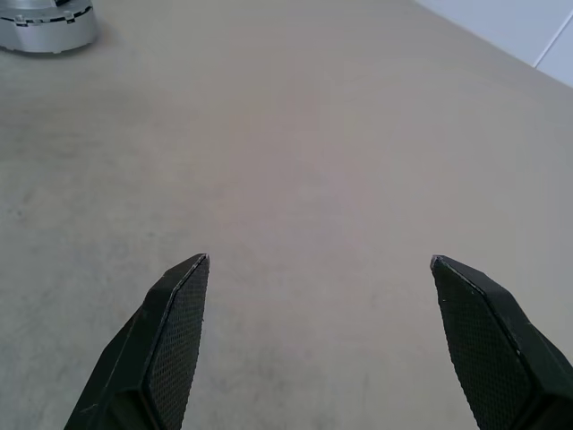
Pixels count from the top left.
Of the spot at pixel (238, 400) and the spot at pixel (248, 249), which one is farther from the camera?
Answer: the spot at pixel (248, 249)
